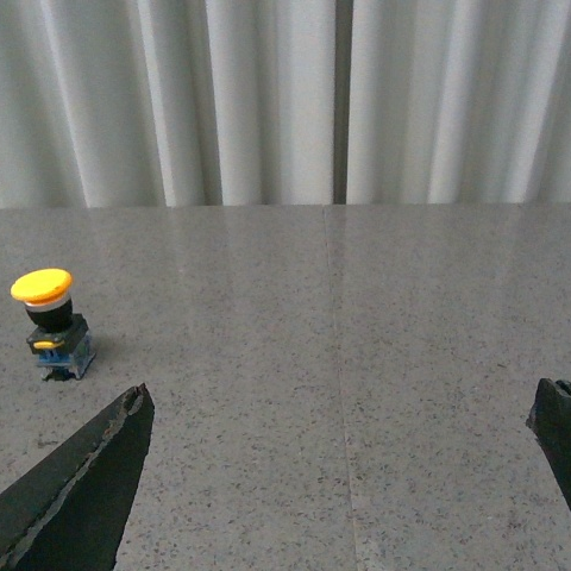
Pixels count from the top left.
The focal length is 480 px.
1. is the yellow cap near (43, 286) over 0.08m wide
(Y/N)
N
